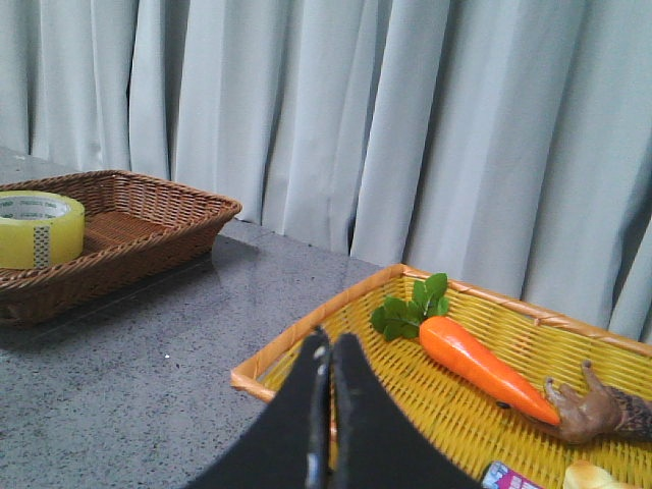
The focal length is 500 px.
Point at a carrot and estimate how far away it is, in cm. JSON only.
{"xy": [444, 338], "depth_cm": 46.1}
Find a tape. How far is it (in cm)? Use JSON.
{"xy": [42, 223], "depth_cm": 52.0}
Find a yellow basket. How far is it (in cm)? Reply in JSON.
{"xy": [544, 343], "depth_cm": 47.4}
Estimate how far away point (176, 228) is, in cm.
55.0
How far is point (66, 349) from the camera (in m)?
0.43
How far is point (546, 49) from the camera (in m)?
0.58
